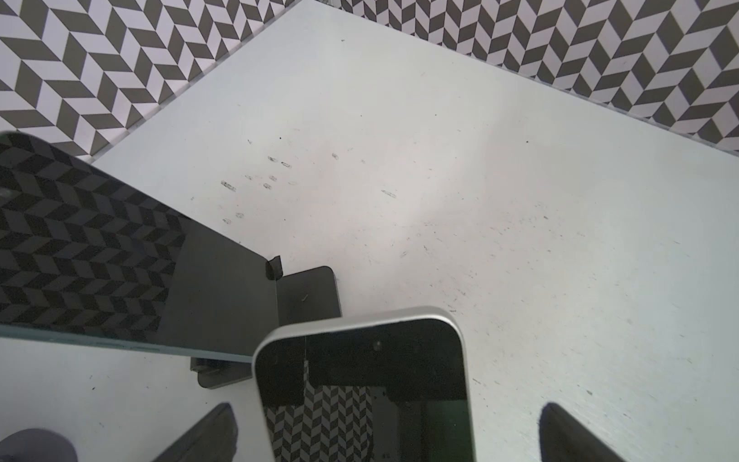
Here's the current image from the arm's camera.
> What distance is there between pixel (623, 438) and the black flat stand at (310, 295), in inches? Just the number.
9.5
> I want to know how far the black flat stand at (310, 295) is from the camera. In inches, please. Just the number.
10.0
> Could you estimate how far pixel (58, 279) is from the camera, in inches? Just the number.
4.5
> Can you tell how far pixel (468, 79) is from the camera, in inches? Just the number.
14.9
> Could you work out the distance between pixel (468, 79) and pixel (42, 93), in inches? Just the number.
18.2
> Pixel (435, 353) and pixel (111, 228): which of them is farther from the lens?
pixel (111, 228)
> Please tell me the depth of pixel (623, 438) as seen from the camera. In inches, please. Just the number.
7.7
